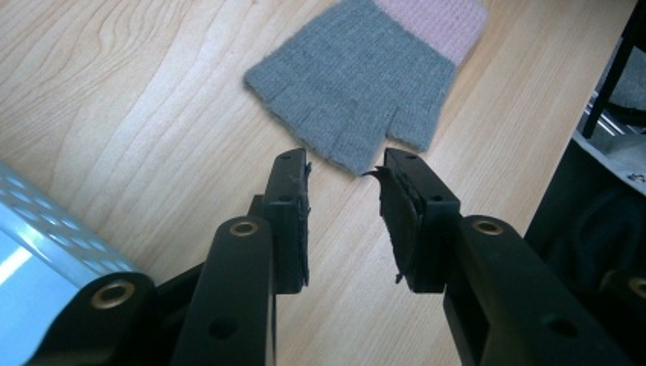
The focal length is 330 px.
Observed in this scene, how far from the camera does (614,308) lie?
6.3 centimetres

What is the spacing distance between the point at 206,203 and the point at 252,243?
4.74 inches

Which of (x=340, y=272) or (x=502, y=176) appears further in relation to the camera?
(x=502, y=176)

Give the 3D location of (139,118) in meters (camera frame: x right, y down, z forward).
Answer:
(-0.102, -0.036, 0.183)

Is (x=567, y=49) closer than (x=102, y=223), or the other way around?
(x=102, y=223)

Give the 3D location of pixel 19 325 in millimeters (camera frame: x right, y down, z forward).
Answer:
(-141, 66, 152)

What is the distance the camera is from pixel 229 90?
19.7cm

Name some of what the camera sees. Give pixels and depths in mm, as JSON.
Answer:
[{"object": "light blue plastic basket", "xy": [31, 229], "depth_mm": 89}]

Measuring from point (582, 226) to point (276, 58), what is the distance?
0.817ft

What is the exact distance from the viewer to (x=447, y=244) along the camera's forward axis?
82 millimetres

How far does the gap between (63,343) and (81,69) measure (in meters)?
0.186

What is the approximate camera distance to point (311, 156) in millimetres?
199

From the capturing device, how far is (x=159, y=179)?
0.179 m

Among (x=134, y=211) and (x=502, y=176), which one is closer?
(x=134, y=211)

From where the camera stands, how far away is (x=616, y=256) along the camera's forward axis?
0.766 ft

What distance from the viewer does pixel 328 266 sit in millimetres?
188

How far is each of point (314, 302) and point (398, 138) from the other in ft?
0.360

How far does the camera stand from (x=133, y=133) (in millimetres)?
181
